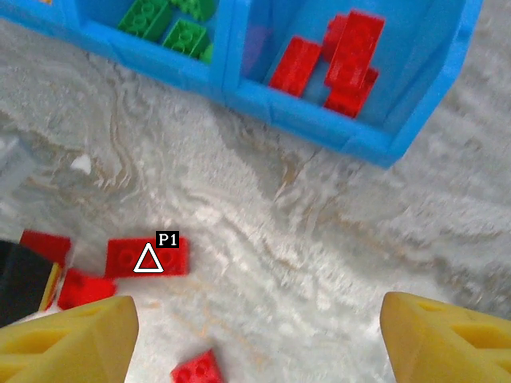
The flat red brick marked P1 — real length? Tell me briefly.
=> Somewhere around 6.7 centimeters.
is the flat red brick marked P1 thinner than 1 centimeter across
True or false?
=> false
